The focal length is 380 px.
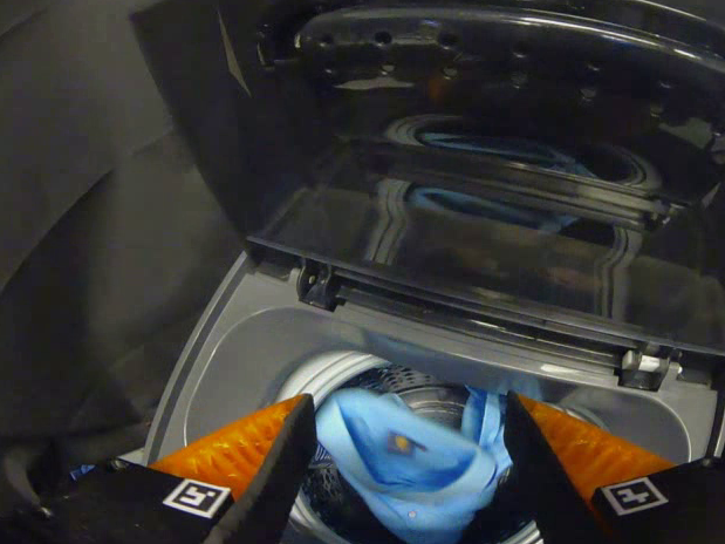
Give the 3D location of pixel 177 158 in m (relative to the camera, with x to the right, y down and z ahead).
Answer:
(-0.315, -0.204, 0.545)

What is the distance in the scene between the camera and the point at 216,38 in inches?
5.20

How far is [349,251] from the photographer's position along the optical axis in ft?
0.780

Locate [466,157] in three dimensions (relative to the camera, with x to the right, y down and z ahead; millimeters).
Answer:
(41, -52, 140)

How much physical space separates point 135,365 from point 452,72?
2.657ft

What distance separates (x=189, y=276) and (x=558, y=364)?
2.196 ft

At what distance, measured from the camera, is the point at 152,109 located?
1.521 ft

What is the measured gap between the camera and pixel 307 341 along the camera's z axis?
270mm

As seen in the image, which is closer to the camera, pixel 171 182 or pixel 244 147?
pixel 244 147

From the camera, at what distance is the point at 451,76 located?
110mm

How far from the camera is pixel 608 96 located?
87 millimetres

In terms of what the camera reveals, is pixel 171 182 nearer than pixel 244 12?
No

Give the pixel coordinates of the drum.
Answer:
[407,393]

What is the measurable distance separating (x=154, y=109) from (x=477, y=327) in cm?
56.9

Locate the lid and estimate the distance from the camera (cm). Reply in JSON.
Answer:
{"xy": [499, 157], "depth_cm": 13.2}

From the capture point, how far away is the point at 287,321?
0.852ft

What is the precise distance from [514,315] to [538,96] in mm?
138

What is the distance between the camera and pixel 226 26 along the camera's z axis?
12.4 centimetres
